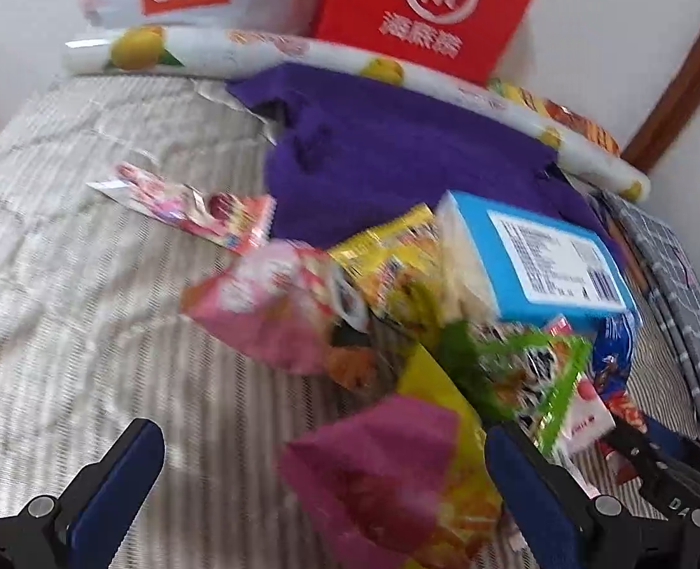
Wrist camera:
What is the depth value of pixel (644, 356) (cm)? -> I'd say 30.7 cm.
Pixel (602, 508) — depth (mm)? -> 61 mm or so.
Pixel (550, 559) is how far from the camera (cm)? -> About 6.2 cm.
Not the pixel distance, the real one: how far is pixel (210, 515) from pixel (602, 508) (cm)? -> Around 14.0 cm, point to point.
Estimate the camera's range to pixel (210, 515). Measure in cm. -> Around 13.1 cm.
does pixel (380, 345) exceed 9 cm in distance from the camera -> yes
